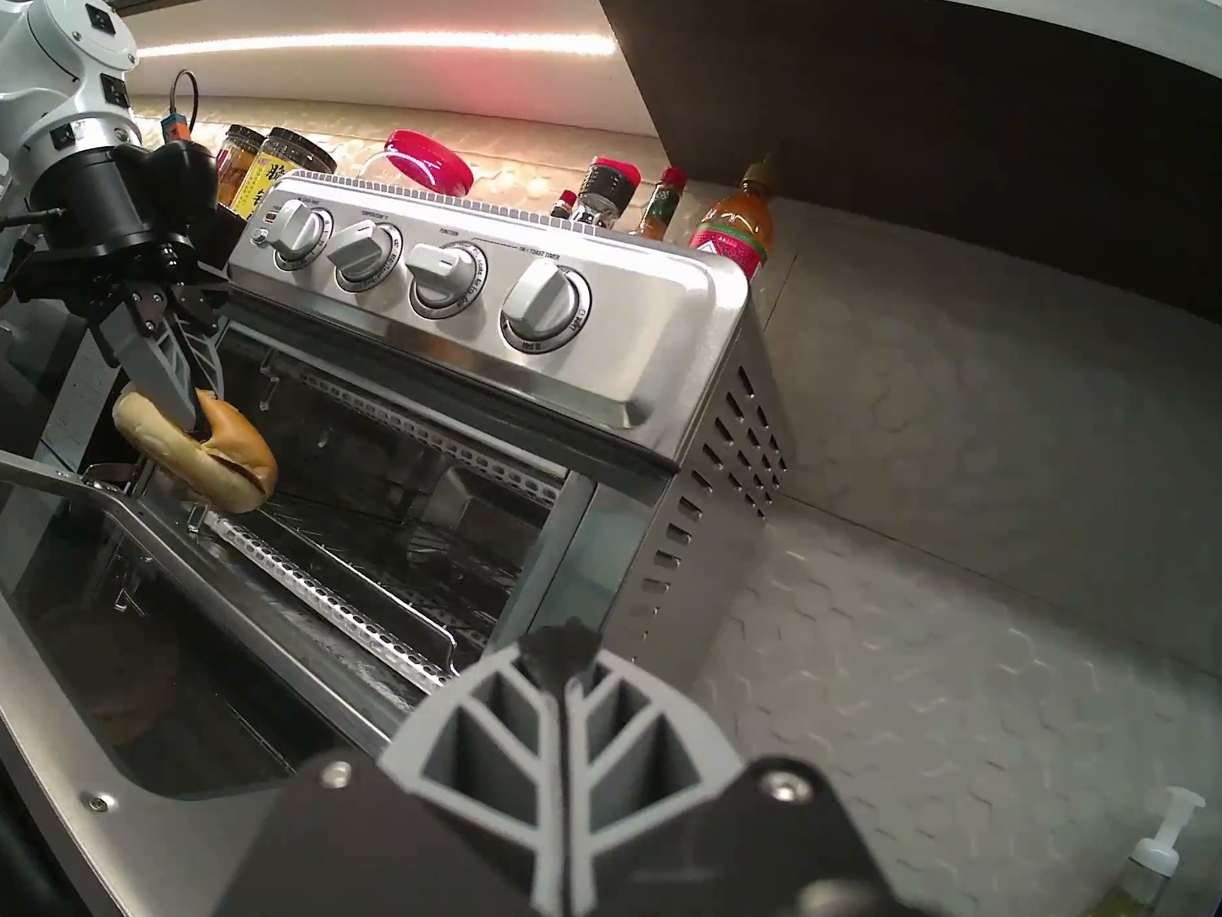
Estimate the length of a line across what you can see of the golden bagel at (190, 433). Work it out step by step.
Real size ≈ 9.7 cm
Endpoints: (125, 386), (271, 493)
Size in pixels = √((271 - 125)² + (493 - 386)²) = 181 px
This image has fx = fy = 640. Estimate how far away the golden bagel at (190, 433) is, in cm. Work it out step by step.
Depth = focal length × real size / size in pixels = 640 × 9.7 / 181 = 34.3 cm
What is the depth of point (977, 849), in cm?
49.8
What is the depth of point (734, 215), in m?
0.524
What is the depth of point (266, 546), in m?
0.488
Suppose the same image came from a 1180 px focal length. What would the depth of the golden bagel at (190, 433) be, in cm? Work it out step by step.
Depth = focal length × real size / size in pixels = 1180 × 9.7 / 181 = 63.2 cm
